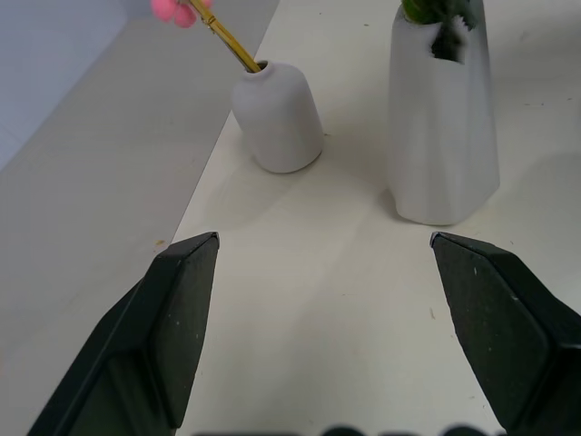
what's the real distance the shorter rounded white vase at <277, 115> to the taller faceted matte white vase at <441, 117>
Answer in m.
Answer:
0.147 metres or so.
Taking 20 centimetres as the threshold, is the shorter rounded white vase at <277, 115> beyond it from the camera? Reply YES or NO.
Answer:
YES.
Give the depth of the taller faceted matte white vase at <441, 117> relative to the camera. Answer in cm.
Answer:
Looks like 21.0 centimetres.
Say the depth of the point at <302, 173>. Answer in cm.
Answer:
36.5 centimetres or so.
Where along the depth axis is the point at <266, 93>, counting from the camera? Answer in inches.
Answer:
It's roughly 12.0 inches from the lens.
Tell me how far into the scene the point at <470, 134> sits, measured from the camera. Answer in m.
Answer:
It's 0.223 metres away.
